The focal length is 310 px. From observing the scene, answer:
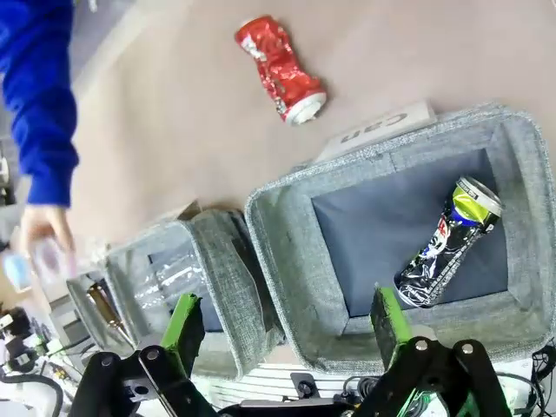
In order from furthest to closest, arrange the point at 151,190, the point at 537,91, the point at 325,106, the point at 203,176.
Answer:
1. the point at 151,190
2. the point at 203,176
3. the point at 325,106
4. the point at 537,91

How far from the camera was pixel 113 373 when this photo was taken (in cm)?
9.2

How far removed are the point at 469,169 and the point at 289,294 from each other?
0.235m

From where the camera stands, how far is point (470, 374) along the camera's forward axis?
8.3 cm

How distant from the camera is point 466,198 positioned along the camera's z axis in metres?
0.240

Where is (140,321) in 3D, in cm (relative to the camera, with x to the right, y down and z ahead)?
(-27.0, 20.9, 55.0)

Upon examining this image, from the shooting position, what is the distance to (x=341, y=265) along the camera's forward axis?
36.6 centimetres

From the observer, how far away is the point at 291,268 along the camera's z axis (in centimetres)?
36.8

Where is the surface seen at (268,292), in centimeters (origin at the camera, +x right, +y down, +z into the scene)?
(-1.3, 10.3, 40.9)

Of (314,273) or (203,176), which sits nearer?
(314,273)

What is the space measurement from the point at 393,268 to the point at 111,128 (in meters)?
0.542

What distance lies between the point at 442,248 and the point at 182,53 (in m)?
0.422

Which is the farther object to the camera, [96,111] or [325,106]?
[96,111]

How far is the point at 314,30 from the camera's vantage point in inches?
12.23

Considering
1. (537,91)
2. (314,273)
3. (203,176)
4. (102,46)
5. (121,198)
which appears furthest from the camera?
(102,46)

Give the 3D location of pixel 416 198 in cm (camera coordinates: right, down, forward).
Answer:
(14.3, -1.7, 30.3)

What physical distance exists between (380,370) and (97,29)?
91.01 inches

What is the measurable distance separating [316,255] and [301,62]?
22.8cm

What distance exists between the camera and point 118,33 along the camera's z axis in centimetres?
149.3

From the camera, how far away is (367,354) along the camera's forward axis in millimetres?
322

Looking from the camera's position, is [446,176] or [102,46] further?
[102,46]

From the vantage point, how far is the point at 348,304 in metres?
0.374

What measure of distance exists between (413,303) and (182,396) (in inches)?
10.08
